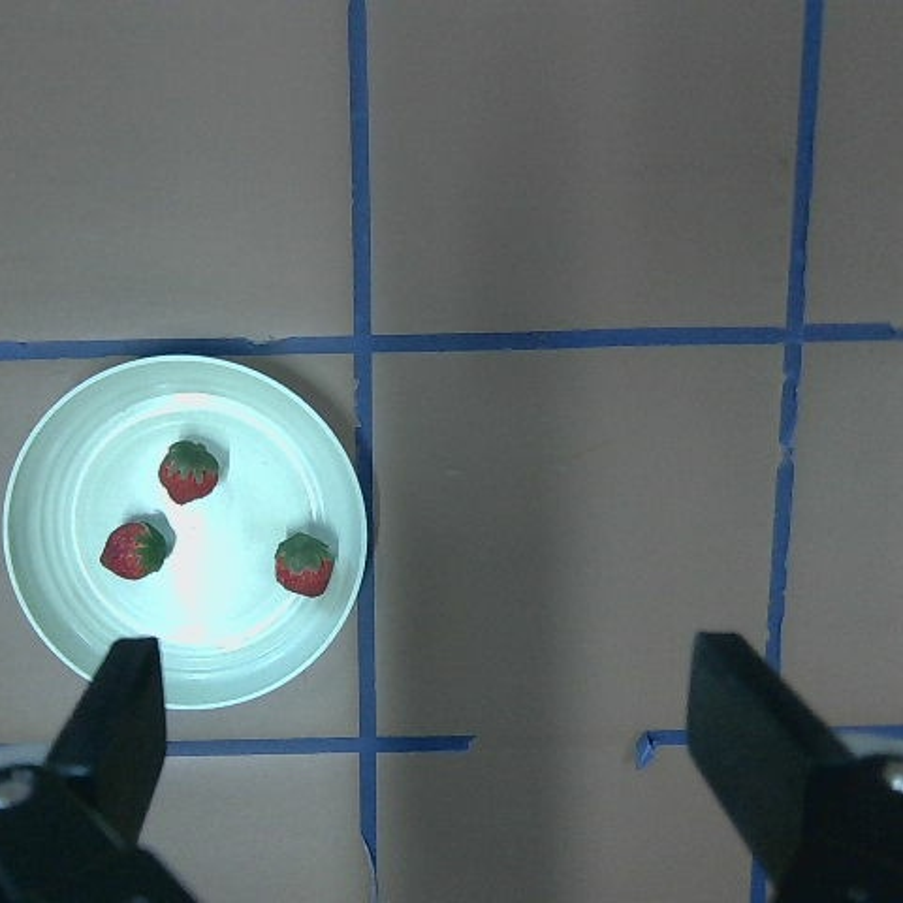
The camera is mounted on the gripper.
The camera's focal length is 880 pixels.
The distance separating the plate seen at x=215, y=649 from the fingertips is 370 millimeters.
